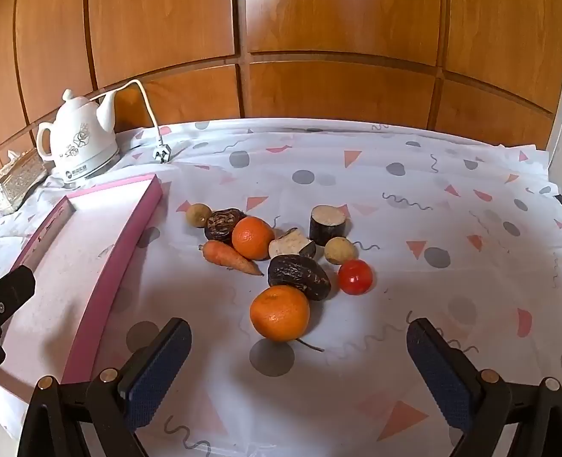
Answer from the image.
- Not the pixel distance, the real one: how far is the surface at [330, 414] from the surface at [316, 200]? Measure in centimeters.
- Around 23.6cm
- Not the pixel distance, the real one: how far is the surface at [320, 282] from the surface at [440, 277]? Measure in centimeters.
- Around 12.5cm
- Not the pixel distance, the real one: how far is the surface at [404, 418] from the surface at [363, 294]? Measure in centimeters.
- Around 10.6cm
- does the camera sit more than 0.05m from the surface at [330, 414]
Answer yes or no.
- Yes
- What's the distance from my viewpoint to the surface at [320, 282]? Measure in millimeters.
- Around 177mm
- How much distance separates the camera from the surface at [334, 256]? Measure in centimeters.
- Around 22.4cm
